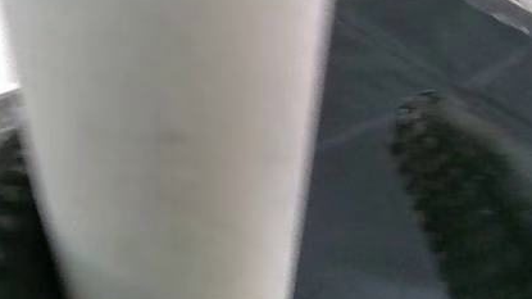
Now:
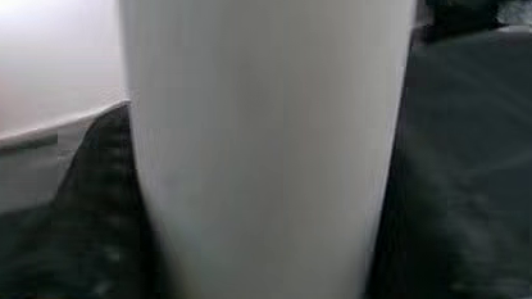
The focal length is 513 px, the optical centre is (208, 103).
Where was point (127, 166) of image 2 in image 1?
on the gripper
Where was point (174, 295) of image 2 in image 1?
on the gripper
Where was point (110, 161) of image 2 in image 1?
on the gripper
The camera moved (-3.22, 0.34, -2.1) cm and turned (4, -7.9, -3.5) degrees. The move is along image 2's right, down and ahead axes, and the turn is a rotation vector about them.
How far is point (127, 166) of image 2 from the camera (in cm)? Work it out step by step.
In image 1: it moves with the camera, so can't triangulate
Estimated depth ≈ 6.8 cm
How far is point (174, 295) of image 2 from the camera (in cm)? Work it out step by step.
In image 1: it moves with the camera, so can't triangulate
Estimated depth ≈ 6.9 cm
